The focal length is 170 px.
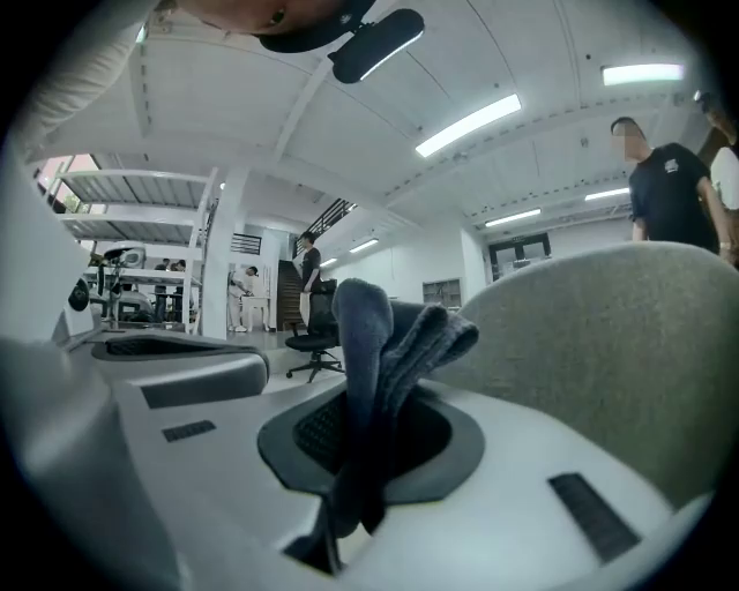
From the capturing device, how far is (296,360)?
1898 millimetres

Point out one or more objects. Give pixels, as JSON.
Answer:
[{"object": "cloth", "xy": [381, 346]}]

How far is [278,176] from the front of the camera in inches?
78.76

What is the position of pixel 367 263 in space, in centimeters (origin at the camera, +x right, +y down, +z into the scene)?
(-16.7, -86.8, 512.2)

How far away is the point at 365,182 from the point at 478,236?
3118 mm

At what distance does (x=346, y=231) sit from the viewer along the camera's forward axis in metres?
4.288

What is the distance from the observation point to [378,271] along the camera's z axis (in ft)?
15.764

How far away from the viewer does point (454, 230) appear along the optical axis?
3268 mm

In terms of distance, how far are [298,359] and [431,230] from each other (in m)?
3.563

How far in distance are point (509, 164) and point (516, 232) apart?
2.347 meters

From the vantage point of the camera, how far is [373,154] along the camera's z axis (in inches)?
79.68

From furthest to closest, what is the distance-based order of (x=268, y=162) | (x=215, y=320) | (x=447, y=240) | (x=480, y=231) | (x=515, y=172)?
(x=480, y=231) > (x=447, y=240) > (x=515, y=172) > (x=268, y=162) > (x=215, y=320)

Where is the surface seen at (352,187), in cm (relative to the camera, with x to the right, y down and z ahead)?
(-34.3, -175.5, 263.2)

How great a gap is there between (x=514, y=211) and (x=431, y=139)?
291.3 cm

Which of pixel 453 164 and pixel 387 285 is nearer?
pixel 453 164

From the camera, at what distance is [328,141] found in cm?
176.6

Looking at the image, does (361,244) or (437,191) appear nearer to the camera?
(437,191)

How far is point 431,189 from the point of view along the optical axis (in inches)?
110.55
